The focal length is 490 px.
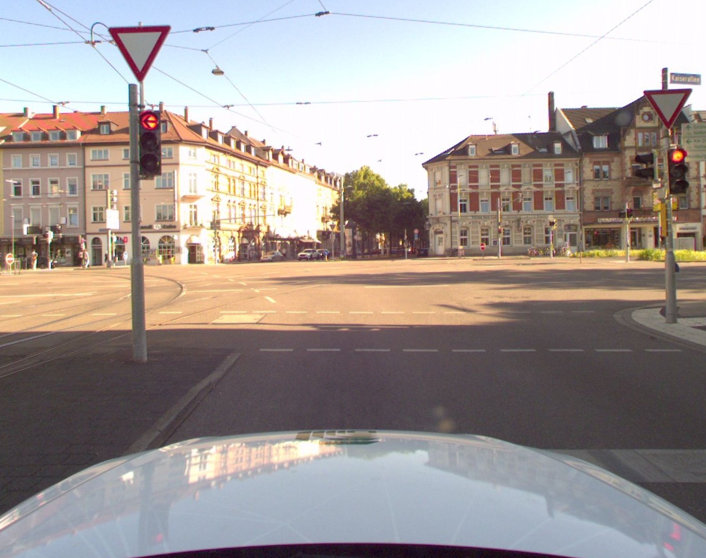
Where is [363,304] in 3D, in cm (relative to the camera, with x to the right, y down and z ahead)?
(22, 59, 1196)

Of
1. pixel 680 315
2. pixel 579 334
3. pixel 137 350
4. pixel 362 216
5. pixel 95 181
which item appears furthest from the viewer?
pixel 362 216

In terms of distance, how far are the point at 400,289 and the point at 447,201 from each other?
144 ft

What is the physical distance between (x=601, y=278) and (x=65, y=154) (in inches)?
2307

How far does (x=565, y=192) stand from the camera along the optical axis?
57.9 meters

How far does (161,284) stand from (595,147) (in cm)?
5455

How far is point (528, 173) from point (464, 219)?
9.26 meters

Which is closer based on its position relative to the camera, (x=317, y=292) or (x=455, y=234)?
(x=317, y=292)

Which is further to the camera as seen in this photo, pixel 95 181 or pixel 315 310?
pixel 95 181

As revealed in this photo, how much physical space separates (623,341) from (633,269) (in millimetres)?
18322

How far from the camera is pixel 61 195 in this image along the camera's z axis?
56080 mm

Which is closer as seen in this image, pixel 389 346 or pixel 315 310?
pixel 389 346

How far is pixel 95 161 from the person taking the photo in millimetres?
55990

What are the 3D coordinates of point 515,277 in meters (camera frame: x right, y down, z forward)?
(6.48, -0.12, 20.19)

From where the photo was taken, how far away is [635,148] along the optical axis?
57.2m

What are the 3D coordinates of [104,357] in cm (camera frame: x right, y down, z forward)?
(-325, 101, 639)

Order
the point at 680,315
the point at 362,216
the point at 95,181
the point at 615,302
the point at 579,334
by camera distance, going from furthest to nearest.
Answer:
1. the point at 362,216
2. the point at 95,181
3. the point at 615,302
4. the point at 680,315
5. the point at 579,334

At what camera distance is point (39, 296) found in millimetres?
14916

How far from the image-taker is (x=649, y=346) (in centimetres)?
745

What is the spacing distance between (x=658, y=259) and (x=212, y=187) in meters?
47.4

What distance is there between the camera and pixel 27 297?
14810 millimetres

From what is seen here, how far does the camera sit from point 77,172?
55969mm

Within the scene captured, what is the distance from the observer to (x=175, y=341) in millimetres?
7518
